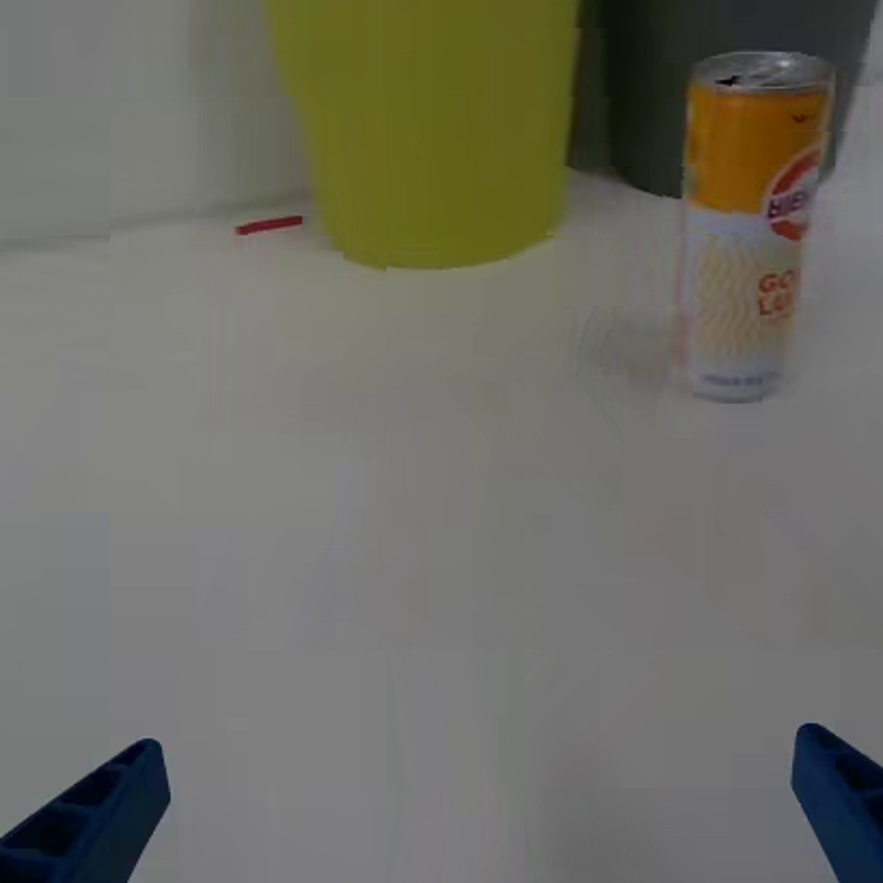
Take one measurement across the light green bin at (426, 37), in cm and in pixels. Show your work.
True size ≈ 16.6 cm
Edges: (273, 45), (575, 45)
Apparent size = 575 - 273 = 302 px
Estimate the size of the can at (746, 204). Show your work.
True size ≈ 13.7 cm
Edges: (722, 400), (765, 53)
Apparent size = √((765 - 722)² + (400 - 53)²) = 350 px
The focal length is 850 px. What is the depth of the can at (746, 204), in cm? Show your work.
Depth = focal length × true size / apparent size = 850 × 13.7 / 350 = 33.3 cm
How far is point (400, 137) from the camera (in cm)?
45.5
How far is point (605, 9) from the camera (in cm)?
54.7
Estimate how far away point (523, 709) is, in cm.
26.6
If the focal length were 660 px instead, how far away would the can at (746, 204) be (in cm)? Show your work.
Depth = focal length × true size / apparent size = 660 × 13.7 / 350 = 25.8 cm
